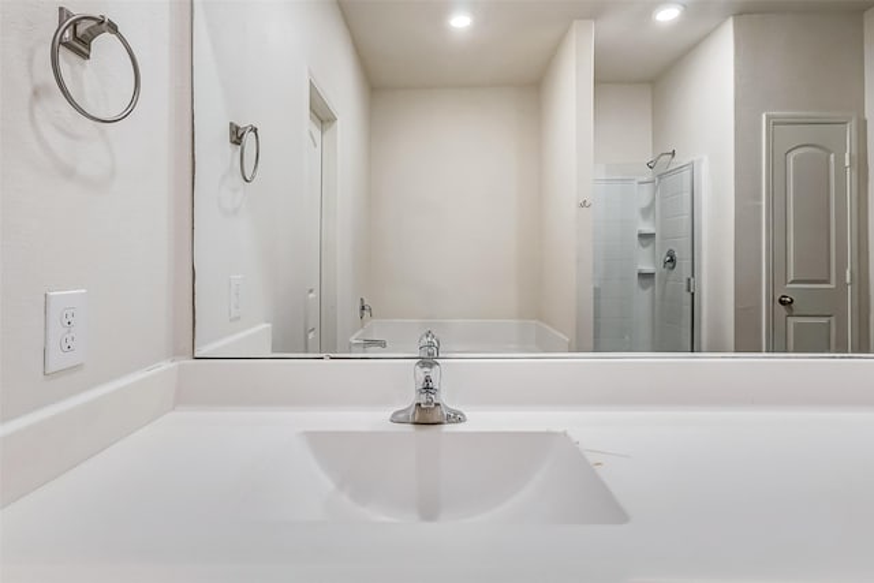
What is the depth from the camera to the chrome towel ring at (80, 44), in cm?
67.5
